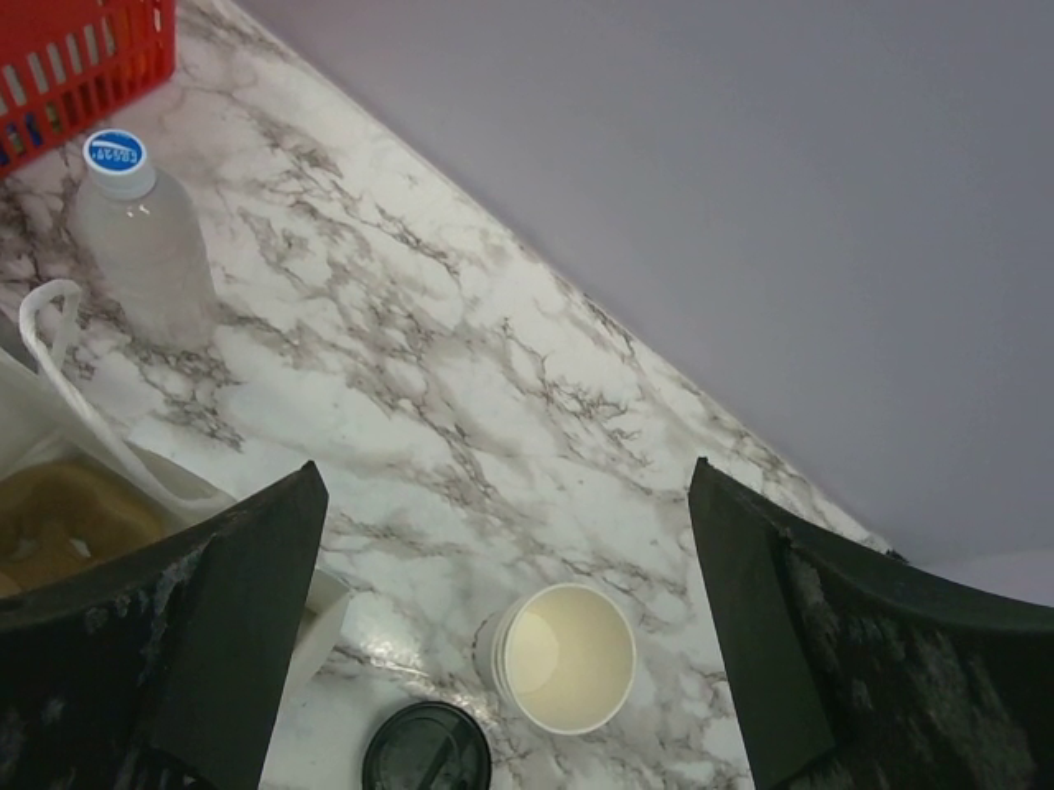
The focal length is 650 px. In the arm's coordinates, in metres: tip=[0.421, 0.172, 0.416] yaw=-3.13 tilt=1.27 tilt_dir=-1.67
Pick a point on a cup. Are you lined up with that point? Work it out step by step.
Cup: pixel (557, 654)
Where the gripper would land if lowered vertically: (350, 605)
Gap right in the image ~ 0.159 m
Gap up in the image ~ -0.036 m
Image right, in the arm's axes = (cos(yaw), sin(yaw)) = (cos(-3.13), sin(-3.13)) = (-1.000, -0.012)
Image up, in the arm's axes = (-sin(yaw), cos(yaw)) = (0.012, -1.000)
Move = gap right * image right + gap up * image up = 0.159 * (-1.000, -0.012) + (-0.036) * (0.012, -1.000) = (-0.159, 0.034) m
Goal = tip + move = (0.421, 0.172) + (-0.159, 0.034) = (0.262, 0.206) m
Length of the move = sqrt((-0.159)**2 + 0.034**2) = 0.163 m
Lined up (within 0.02 m)? 0.163 >= 0.02, so no
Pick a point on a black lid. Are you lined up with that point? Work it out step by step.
Black lid: pixel (430, 748)
Where the gripper would land if lowered vertically: (350, 605)
Gap right in the image ~ 0.066 m
Gap up in the image ~ -0.101 m
Image right, in the arm's axes = (cos(yaw), sin(yaw)) = (cos(-3.13), sin(-3.13)) = (-1.000, -0.012)
Image up, in the arm's axes = (-sin(yaw), cos(yaw)) = (0.012, -1.000)
Move = gap right * image right + gap up * image up = 0.066 * (-1.000, -0.012) + (-0.101) * (0.012, -1.000) = (-0.067, 0.100) m
Goal = tip + move = (0.421, 0.172) + (-0.067, 0.100) = (0.354, 0.272) m
Length of the move = sqrt((-0.067)**2 + 0.100**2) = 0.120 m
Lined up (within 0.02 m)? 0.120 >= 0.02, so no
